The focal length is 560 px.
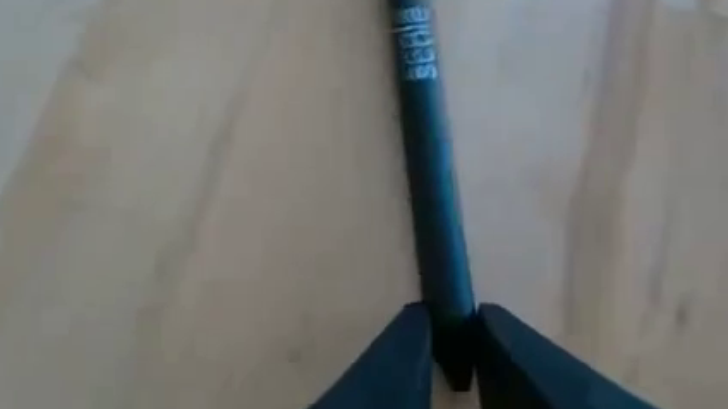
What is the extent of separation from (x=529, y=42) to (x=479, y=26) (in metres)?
0.01

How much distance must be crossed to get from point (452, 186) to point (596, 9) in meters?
0.05

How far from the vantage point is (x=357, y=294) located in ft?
0.32

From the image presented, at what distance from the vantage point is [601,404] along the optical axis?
0.06 meters

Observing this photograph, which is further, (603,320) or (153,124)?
(153,124)

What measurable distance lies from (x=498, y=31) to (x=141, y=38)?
0.07 metres

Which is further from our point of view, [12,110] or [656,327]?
[12,110]

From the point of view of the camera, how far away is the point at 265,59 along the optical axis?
0.370ft

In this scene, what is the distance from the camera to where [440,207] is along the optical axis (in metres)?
0.10

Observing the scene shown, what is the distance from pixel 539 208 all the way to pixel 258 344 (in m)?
0.06

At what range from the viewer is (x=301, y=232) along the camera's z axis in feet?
0.33

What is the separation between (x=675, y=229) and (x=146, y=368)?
9.7 centimetres

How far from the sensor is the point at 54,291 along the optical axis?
0.10m

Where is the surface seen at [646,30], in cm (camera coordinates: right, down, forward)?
(5.7, -3.5, 10.9)

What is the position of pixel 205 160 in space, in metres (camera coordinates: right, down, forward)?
(-0.030, -0.008, 0.109)

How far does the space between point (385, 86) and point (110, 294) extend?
0.207 ft

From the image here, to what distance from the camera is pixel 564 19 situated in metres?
0.11

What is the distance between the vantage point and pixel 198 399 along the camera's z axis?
0.10m

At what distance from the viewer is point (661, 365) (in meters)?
0.09

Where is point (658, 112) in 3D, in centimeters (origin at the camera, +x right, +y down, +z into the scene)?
(5.6, -1.8, 10.3)

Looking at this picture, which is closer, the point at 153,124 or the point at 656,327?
the point at 656,327
